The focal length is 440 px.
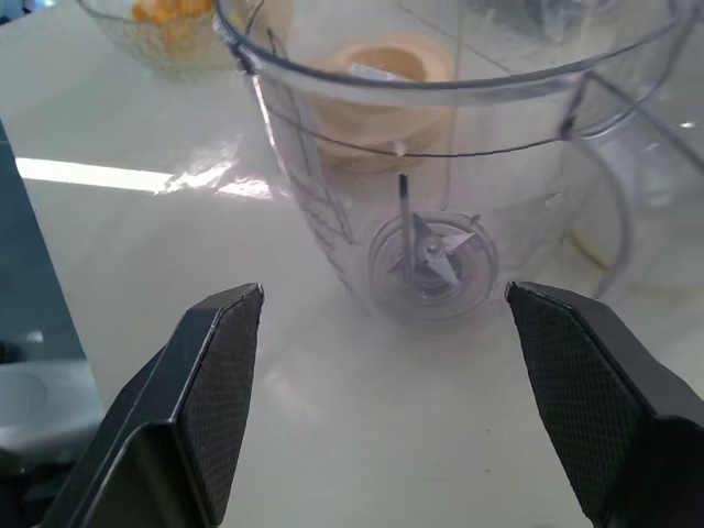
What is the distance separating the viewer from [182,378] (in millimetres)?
62

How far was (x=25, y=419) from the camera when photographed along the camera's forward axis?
0.355m

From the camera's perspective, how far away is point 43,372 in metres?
0.391

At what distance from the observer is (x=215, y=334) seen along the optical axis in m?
0.071

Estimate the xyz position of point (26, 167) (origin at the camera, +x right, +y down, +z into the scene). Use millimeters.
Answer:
(-285, -86, 379)

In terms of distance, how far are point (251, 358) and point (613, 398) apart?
0.066m

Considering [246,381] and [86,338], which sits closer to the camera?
[246,381]

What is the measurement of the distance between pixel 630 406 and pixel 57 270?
14.23 inches

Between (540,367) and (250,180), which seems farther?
(250,180)

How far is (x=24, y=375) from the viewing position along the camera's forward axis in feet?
1.244

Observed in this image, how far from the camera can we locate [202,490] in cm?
6.2

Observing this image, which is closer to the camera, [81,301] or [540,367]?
[540,367]

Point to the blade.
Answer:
(436,255)

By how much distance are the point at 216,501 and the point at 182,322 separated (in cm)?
2.9

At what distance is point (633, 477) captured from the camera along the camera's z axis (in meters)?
0.060

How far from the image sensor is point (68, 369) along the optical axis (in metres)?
0.408

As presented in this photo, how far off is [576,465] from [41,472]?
0.442 meters

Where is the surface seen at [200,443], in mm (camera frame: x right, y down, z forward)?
(-21, 26, 62)
